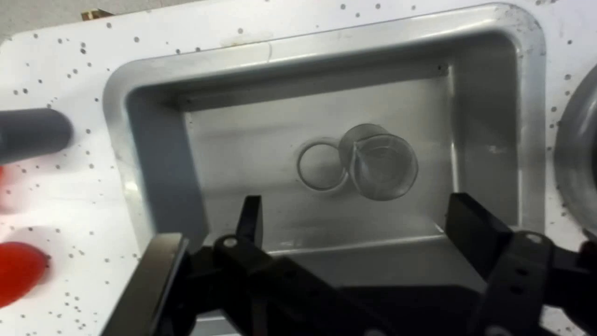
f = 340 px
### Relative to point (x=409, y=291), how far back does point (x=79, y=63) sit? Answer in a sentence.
From the camera, point (x=79, y=63) is more distant than point (x=409, y=291) by 0.117 m.

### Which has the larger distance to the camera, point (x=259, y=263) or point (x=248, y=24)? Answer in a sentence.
Comparing point (x=259, y=263) with point (x=248, y=24), the object at greater depth is point (x=248, y=24).

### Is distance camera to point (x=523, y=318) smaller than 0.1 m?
yes

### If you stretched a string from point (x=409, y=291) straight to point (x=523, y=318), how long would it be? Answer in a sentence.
The direct distance between point (x=409, y=291) and point (x=523, y=318) works out to 0.027 m.

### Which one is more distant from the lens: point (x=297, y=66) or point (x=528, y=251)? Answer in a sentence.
In this photo, of point (x=297, y=66) and point (x=528, y=251), the more distant one is point (x=297, y=66).

